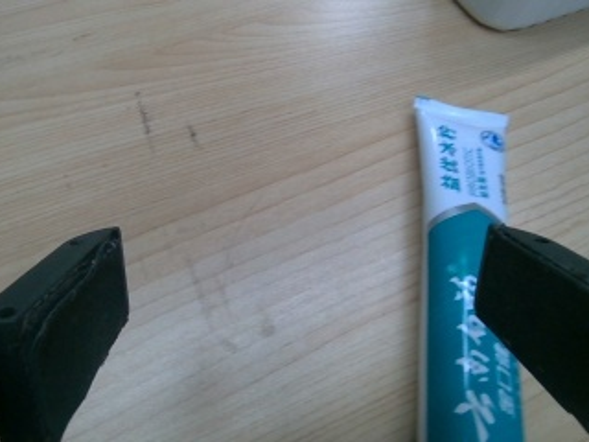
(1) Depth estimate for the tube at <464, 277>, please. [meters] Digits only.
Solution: 0.149
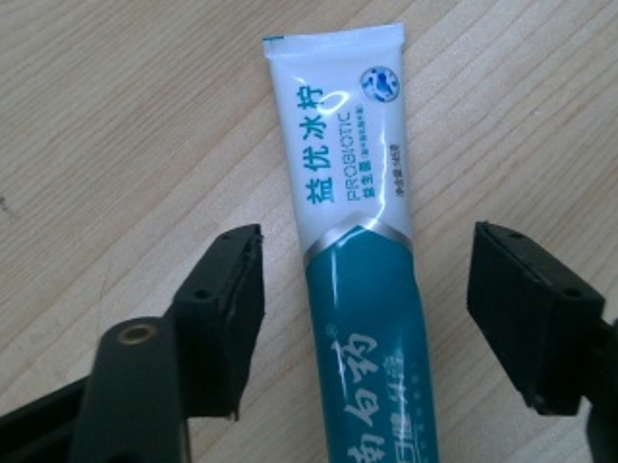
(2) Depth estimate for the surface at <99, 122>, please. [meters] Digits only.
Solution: 0.154
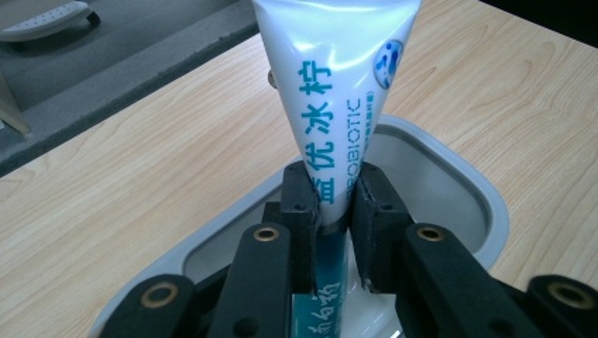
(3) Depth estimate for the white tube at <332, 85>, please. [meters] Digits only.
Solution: 0.072
